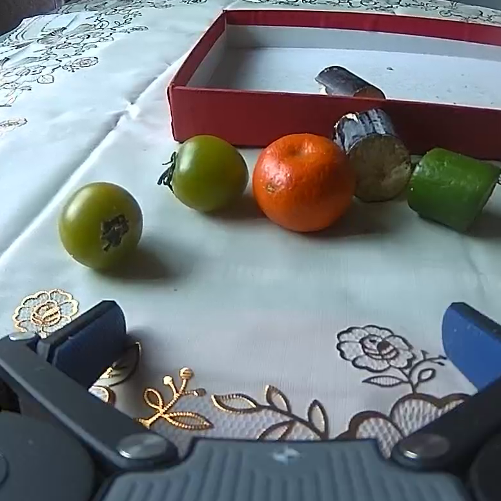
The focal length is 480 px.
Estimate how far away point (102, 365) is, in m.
0.123
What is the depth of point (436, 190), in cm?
20.4
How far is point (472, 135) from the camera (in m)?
0.254
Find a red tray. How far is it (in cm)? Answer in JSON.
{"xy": [476, 90], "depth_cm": 35.3}
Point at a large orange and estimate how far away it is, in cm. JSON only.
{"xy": [303, 181], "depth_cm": 19.6}
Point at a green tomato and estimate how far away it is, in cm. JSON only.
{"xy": [99, 224], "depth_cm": 17.1}
